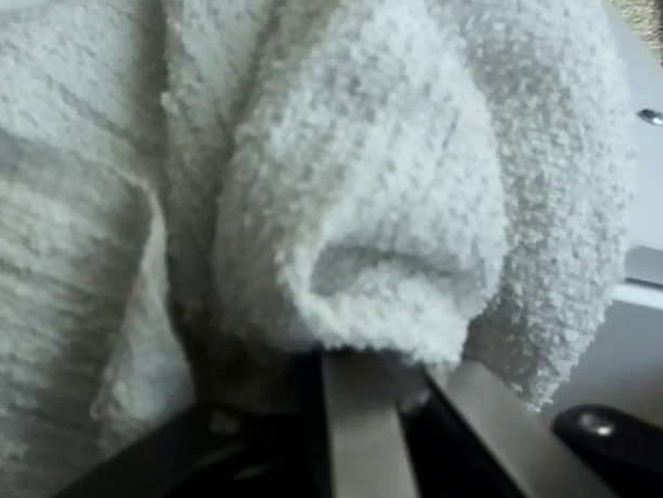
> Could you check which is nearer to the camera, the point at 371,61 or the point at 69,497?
the point at 69,497
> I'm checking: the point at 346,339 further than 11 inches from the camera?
no
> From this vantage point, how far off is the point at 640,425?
5.1 inches
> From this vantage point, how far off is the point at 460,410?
4.7 inches
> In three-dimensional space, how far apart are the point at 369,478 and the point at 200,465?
0.9 inches
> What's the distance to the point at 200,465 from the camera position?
4.2 inches
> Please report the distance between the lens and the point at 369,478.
3.9 inches
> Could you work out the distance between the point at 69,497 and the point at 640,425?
3.4 inches
